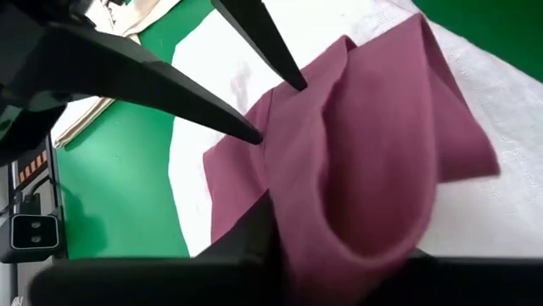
Question: Based on the hand-eye camera, up or down to aim at the beige cloth at (123, 20)?
Answer: Up.

Question: Based on the hand-eye camera, up or down to aim at the white cloth at (487, 216)?
Answer: Down.

Question: What is the forward (approach-axis) distance from the jaw tips to the beige cloth at (123, 20)? (in millimetres)
Answer: ~353 mm.

